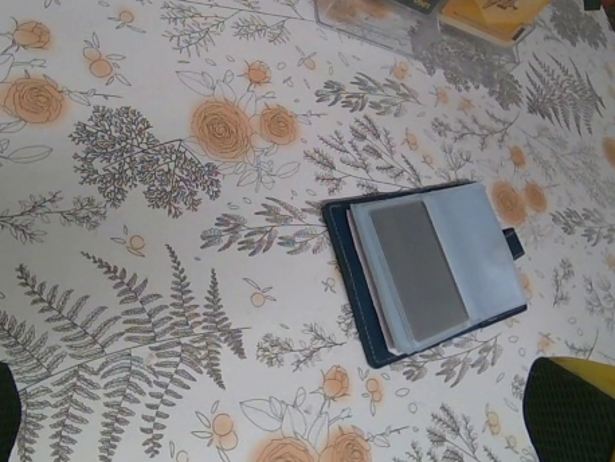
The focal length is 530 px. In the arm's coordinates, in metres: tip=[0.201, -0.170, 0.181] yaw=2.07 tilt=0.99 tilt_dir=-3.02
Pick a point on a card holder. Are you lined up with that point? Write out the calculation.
Card holder: pixel (430, 273)
Where the gripper would land if lowered vertically: (78, 416)
Offset right in the image ≈ 0.210 m
Offset up in the image ≈ 0.088 m
Image right, in the arm's axes = (cos(yaw), sin(yaw)) = (cos(2.07), sin(2.07)) = (-0.479, 0.878)
Image up, in the arm's axes = (-sin(yaw), cos(yaw)) = (-0.878, -0.479)
Move = offset right · image right + offset up · image up = 0.210 · (-0.479, 0.878) + 0.088 · (-0.878, -0.479) = (-0.178, 0.142) m
Goal = tip + move = (0.201, -0.170) + (-0.178, 0.142) = (0.023, -0.028) m
Distance to move = √((-0.178)² + 0.142²) = 0.228 m
Lined up (within 0.02 m)? 0.228 ≥ 0.02, so no
